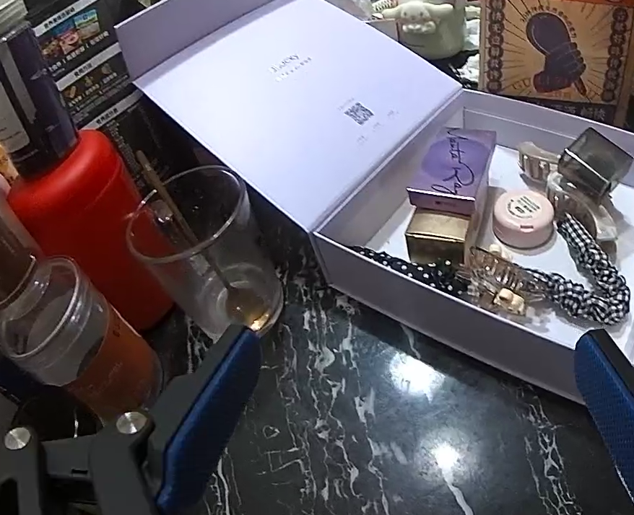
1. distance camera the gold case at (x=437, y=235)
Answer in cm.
Roughly 29.6 cm from the viewpoint.
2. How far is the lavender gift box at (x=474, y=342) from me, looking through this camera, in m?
Roughly 0.262 m.
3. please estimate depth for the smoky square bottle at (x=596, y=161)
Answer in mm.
The depth is 263 mm.
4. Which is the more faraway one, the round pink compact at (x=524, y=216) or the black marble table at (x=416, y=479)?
The round pink compact is the more distant one.
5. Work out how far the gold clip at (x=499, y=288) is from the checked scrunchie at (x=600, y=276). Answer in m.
I'd say 0.077 m.
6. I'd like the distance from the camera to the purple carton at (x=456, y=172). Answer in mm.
Looks like 309 mm.
